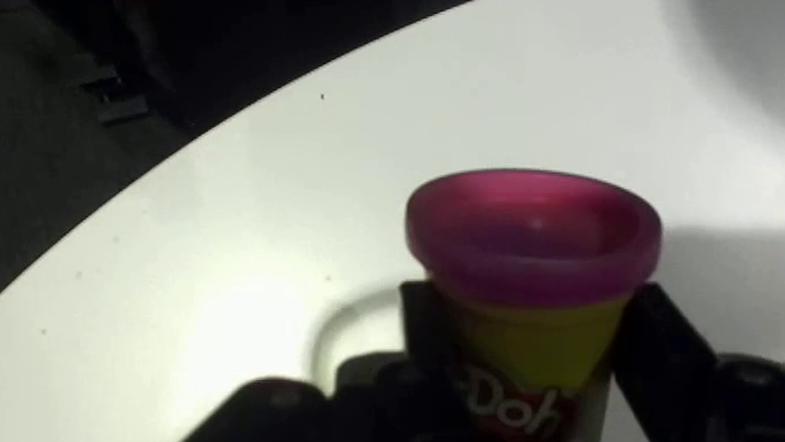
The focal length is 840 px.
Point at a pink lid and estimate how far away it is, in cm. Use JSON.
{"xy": [528, 237], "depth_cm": 18.3}
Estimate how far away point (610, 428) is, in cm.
29.9
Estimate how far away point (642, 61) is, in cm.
31.1
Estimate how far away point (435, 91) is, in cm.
31.6
